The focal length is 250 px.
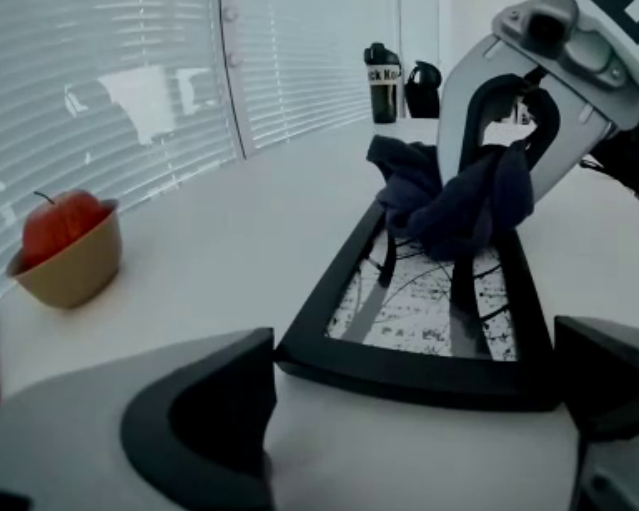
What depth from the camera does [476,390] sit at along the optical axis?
7.4 centimetres

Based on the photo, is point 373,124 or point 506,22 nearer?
point 506,22

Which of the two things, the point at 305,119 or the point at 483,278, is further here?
the point at 305,119

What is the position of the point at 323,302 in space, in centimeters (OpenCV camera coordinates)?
(0.2, 2.4, 13.2)

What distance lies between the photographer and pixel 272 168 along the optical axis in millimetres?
419

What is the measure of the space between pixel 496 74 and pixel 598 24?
6.3cm

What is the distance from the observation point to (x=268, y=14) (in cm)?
45.6

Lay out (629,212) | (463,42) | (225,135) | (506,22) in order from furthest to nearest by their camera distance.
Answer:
(463,42)
(225,135)
(629,212)
(506,22)

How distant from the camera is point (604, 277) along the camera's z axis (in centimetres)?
9.2

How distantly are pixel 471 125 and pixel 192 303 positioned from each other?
0.674ft

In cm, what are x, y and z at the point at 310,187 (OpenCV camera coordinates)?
(-1.3, -8.2, 30.7)

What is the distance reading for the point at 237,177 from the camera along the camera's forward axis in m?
0.410

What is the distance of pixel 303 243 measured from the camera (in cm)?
20.1

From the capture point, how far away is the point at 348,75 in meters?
0.758

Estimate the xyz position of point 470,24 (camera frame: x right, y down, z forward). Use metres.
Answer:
(1.536, -2.668, 1.750)

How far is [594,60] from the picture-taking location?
0.049 metres

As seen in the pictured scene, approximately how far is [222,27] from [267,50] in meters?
0.131

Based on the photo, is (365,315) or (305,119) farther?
(305,119)

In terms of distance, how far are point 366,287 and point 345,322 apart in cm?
2.5

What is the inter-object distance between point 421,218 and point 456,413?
3.81 inches

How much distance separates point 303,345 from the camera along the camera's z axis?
0.112 metres

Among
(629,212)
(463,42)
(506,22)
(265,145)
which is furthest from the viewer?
(463,42)

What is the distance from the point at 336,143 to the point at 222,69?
0.958 feet
